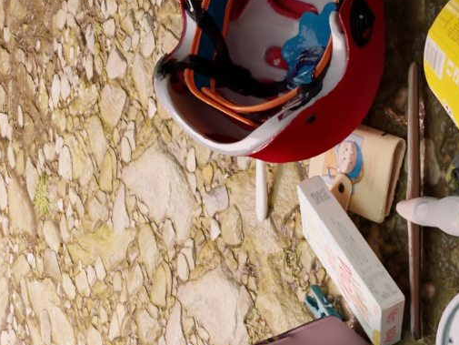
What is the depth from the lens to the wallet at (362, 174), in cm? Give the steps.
Edges: (309, 160), (395, 189)
True size parallel to the image plane ≈ 8.7 cm
Size in pixels = √((395 − 309)² + (189 − 160)²) = 91 px
Focal length ≈ 830 px
Depth = focal length × true size ÷ size in pixels = 830 × 8.7 ÷ 91 = 79.4 cm
